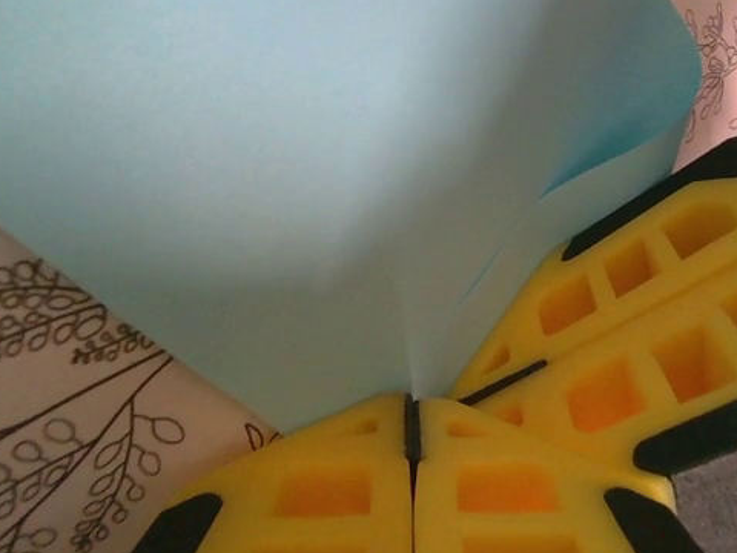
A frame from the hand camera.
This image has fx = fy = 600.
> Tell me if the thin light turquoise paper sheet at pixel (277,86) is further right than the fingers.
no
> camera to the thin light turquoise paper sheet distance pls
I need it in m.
about 0.069 metres
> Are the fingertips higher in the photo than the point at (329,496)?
yes
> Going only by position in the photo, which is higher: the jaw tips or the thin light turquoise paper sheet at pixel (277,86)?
the thin light turquoise paper sheet at pixel (277,86)
